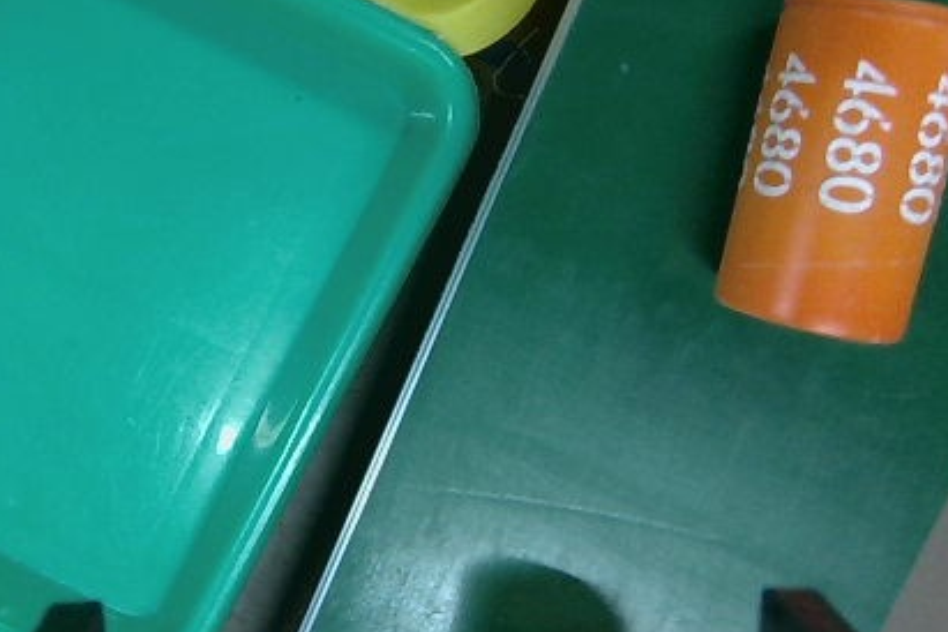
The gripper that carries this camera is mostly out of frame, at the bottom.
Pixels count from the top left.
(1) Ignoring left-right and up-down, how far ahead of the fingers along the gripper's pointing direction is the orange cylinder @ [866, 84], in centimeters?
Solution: About 9.8 centimeters.
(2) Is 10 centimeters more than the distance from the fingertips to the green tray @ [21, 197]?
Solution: No.
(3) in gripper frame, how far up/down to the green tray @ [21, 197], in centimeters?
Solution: For the arm to point straight at the green tray @ [21, 197], its up/down shift in gripper coordinates is 4.7 centimeters up.
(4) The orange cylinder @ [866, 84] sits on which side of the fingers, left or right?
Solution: Going by the photo, right.
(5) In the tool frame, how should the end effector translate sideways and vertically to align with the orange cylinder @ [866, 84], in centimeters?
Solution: Move the gripper 10.8 centimeters right and 8.2 centimeters up.
